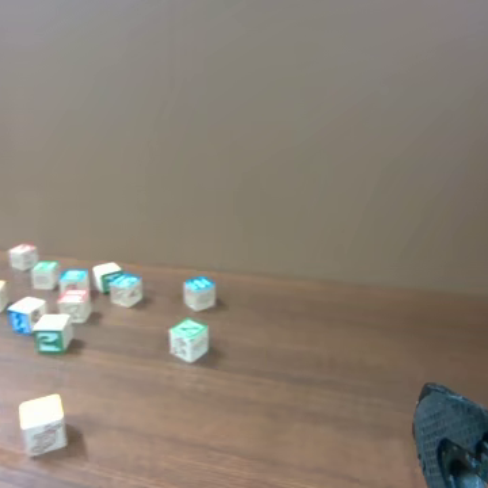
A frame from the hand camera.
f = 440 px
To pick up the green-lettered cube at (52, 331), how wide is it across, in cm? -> 4.0 cm
